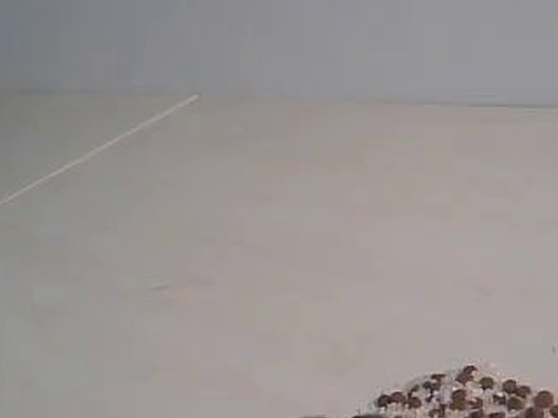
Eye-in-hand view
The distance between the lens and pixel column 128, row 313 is 0.637 metres.
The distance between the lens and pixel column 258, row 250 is 0.669 metres.
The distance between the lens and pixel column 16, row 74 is 1.410 metres.
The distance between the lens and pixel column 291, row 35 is 0.960 metres.
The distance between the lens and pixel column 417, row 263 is 0.588 metres.
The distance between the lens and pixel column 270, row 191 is 0.764 metres.
